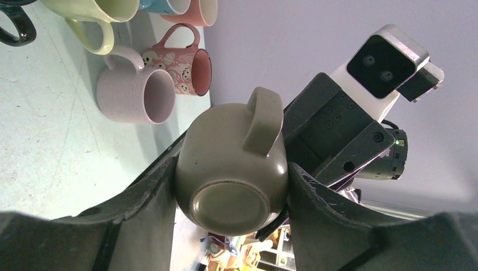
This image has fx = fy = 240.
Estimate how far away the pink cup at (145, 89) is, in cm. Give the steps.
Actual span ~ 12.1 cm
Endpoints: (99, 78), (174, 97)
Span in pixels = sqrt((174 - 99)**2 + (97 - 78)**2) = 77 px
Depth = focal length * actual span / span in pixels = 240 * 12.1 / 77 = 37.7 cm
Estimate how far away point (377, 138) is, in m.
0.178
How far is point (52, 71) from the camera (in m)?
0.311
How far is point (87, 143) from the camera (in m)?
0.375
